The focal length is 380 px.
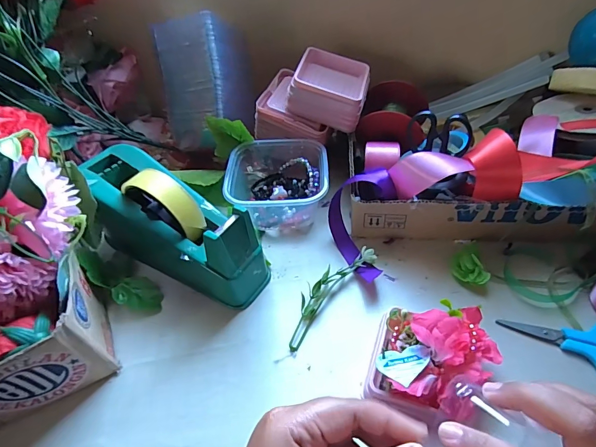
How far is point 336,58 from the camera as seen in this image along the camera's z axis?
1.631ft

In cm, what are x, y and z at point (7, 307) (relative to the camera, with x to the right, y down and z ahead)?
(-21.7, 6.3, 29.8)

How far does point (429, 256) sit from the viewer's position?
415 mm

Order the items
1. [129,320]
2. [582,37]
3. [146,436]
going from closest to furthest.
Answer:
1. [146,436]
2. [129,320]
3. [582,37]

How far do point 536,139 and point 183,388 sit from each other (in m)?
0.477

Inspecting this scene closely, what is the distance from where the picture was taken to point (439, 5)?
1.670ft

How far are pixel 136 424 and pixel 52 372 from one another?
0.080 metres

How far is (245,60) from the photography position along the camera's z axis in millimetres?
525

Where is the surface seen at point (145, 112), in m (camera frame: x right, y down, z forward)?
(-0.246, -0.180, 0.631)

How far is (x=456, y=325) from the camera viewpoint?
298mm

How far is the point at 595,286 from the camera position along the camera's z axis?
1.170ft

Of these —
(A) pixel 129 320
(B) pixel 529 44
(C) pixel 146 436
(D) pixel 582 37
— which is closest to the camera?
(C) pixel 146 436

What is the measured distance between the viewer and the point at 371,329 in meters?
0.367

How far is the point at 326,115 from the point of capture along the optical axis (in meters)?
0.477

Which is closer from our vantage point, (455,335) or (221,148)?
(455,335)

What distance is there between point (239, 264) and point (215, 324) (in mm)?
70

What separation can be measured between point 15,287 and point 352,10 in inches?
20.09

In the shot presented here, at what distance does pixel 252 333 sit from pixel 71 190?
0.672 feet

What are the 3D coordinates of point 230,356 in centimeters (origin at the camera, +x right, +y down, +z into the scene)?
(-6.2, 12.5, 35.9)

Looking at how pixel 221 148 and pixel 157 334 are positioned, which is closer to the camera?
pixel 157 334

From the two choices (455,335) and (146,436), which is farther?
(146,436)

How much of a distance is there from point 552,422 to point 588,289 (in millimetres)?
267

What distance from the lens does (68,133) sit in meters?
0.437
